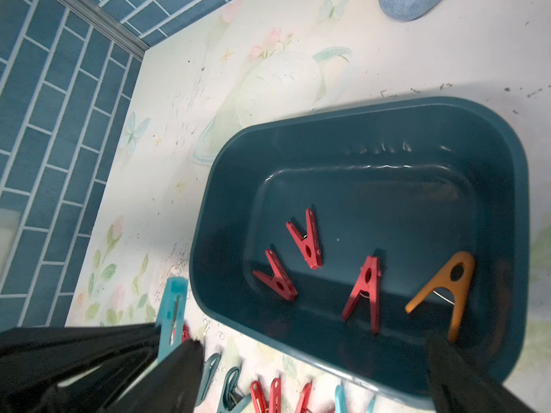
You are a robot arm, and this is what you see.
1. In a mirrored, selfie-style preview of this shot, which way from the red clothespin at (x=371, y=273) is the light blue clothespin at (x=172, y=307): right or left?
right
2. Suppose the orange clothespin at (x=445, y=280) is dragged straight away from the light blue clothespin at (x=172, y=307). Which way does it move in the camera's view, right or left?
right
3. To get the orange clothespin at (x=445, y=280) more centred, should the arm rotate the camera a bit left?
no
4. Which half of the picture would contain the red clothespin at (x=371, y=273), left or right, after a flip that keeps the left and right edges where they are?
right
